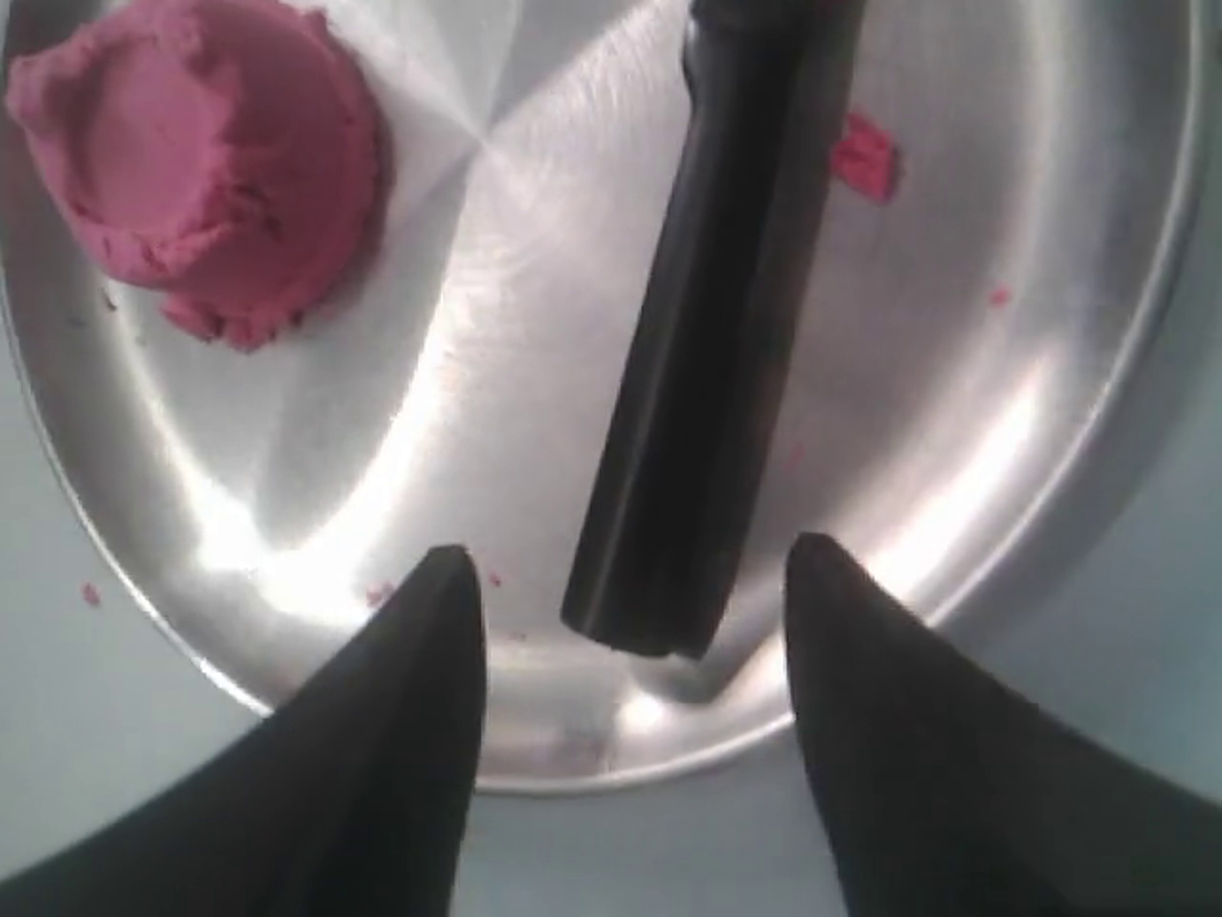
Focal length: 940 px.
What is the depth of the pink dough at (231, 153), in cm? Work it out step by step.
Real span ~ 7.0 cm
Edges: (72, 233), (368, 86)
Span in the image = sqrt((368 - 72)**2 + (233 - 86)**2) = 330 px
Distance = focal length * real span / span in the image = 940 * 7.0 / 330 = 19.9 cm
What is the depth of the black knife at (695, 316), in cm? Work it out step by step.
Real span ~ 2.9 cm
Edges: (642, 305), (793, 337)
Span in the image = sqrt((793 - 642)**2 + (337 - 305)**2) = 154 px
Distance = focal length * real span / span in the image = 940 * 2.9 / 154 = 17.7 cm
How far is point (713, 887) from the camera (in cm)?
17.9
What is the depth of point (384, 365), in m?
0.205
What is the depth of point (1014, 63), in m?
0.161
